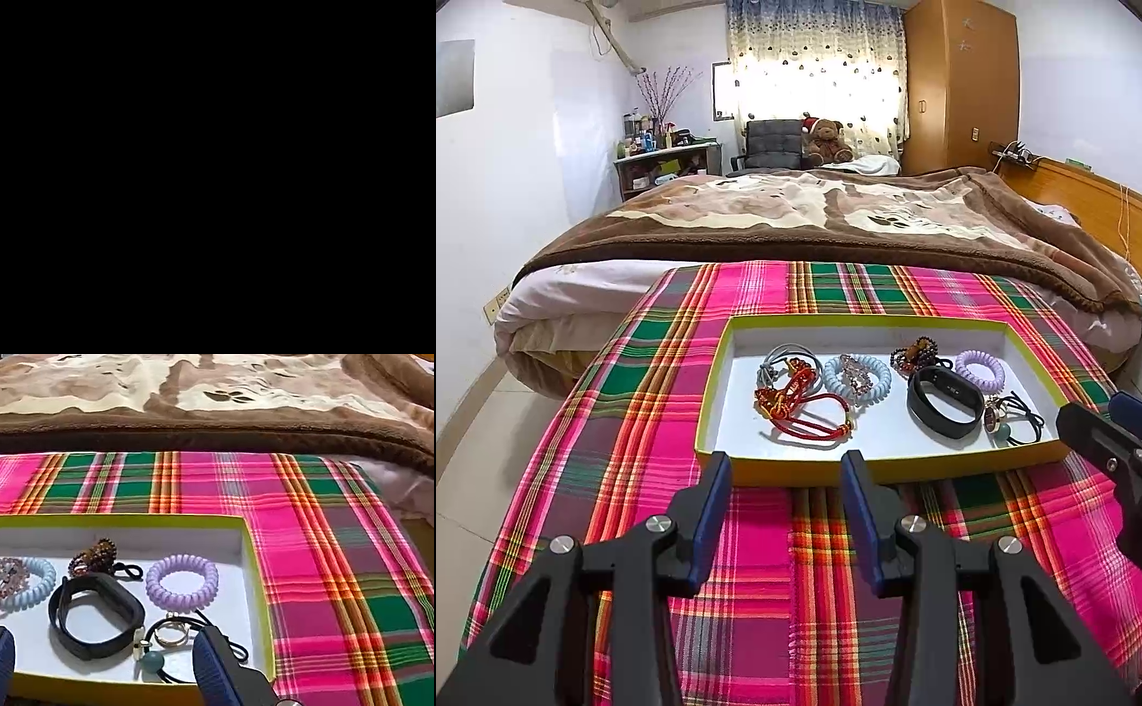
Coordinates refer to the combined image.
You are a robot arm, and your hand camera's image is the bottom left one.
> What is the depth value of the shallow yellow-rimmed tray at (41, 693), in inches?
7.0 inches.
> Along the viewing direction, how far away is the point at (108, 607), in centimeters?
25.1 centimeters.
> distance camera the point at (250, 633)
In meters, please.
0.245 meters.
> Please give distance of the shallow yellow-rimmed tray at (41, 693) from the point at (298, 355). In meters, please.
1.684 meters.
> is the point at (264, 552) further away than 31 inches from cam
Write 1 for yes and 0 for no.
0
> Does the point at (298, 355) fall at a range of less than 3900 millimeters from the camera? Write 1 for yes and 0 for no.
1
